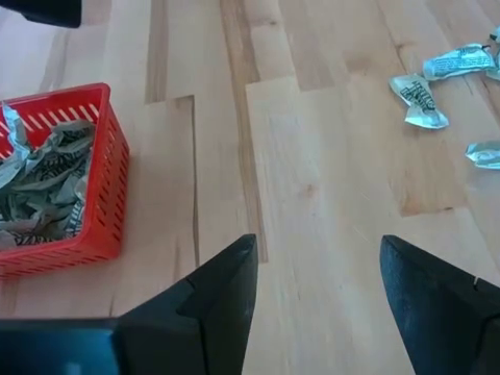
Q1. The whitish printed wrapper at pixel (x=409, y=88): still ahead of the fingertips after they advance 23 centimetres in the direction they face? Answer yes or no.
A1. No.

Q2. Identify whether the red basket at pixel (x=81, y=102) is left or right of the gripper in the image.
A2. Going by the photo, left.

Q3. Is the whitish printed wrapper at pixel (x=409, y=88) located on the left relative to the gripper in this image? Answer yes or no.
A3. No.

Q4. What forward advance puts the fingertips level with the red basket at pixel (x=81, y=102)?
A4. Estimated 13.2 centimetres.

